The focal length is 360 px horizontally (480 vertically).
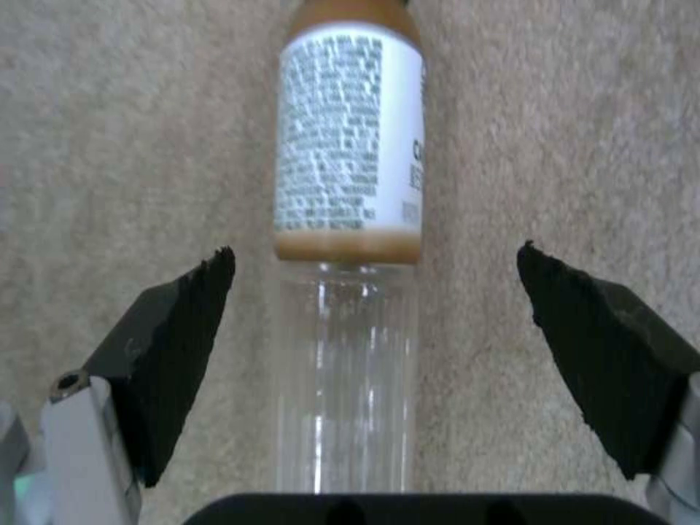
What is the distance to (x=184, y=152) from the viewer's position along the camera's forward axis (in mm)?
163

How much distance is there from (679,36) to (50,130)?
11.10 inches

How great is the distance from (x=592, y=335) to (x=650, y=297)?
0.290ft

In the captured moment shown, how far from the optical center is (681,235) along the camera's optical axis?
0.15 metres

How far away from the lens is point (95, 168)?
0.548 feet

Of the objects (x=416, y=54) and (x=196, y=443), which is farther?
(x=196, y=443)

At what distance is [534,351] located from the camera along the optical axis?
0.15 m

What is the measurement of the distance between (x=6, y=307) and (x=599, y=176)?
0.28 metres

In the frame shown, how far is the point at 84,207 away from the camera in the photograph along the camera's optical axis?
16.8 centimetres

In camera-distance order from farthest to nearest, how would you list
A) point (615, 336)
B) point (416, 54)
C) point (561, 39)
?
point (561, 39), point (416, 54), point (615, 336)

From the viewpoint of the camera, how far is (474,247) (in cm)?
15.4

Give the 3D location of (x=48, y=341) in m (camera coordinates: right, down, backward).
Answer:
(-0.148, 0.029, -0.172)

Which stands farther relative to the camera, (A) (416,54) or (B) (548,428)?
(B) (548,428)

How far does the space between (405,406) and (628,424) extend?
0.09 metres

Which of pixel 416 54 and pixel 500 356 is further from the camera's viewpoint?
pixel 500 356

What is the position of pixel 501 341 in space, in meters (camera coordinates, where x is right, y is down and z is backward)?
(0.066, 0.026, -0.154)

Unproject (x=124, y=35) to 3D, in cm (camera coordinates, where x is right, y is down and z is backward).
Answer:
(-10.6, -8.0, -16.4)

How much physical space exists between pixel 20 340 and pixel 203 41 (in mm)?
142

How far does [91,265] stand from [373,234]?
0.14 meters

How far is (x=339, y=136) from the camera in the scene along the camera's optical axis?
115 mm

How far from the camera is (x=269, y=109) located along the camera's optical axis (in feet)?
0.52

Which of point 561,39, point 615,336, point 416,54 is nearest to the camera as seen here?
point 615,336

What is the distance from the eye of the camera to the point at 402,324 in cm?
14.9
